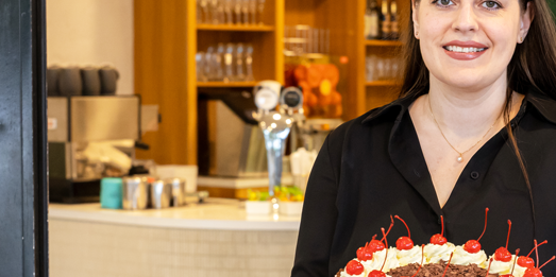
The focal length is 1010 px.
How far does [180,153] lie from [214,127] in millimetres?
274

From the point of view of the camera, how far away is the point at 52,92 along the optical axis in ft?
18.0

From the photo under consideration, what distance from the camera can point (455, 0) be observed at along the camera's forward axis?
1.50 meters

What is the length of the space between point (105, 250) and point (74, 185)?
621mm

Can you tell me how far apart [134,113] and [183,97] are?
951 millimetres

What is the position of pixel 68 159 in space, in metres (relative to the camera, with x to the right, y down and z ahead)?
(-1.04, 0.11, 5.18)

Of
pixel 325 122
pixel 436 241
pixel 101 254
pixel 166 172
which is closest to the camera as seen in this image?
pixel 436 241

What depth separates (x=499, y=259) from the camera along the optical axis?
1378mm

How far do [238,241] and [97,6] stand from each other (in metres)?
3.02

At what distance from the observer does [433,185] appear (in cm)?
154

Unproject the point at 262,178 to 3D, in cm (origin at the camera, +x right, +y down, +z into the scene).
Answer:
(-10, 25, 637)

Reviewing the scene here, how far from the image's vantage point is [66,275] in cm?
475

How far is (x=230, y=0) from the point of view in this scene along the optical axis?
6.78m

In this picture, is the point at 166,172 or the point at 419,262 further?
the point at 166,172

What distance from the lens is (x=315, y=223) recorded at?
1587mm

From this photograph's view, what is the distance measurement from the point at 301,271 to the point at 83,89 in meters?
4.12

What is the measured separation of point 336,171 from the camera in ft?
5.24

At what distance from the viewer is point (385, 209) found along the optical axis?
1.55 m

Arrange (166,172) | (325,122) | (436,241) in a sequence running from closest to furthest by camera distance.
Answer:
(436,241), (166,172), (325,122)

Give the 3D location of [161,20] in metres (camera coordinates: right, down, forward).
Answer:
(-0.75, -0.76, 6.66)

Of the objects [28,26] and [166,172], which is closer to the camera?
[28,26]

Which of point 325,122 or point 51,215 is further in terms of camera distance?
point 325,122

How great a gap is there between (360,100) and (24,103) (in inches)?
226
